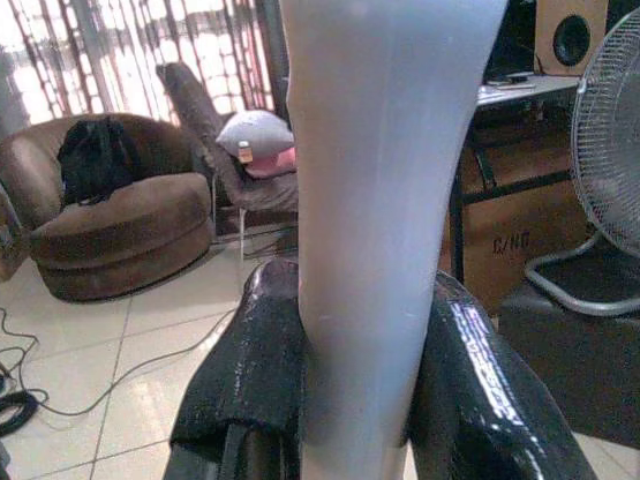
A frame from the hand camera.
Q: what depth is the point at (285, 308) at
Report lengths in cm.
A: 7.1
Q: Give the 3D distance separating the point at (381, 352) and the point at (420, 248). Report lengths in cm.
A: 1.7
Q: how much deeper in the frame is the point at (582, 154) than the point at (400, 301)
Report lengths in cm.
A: 68.5
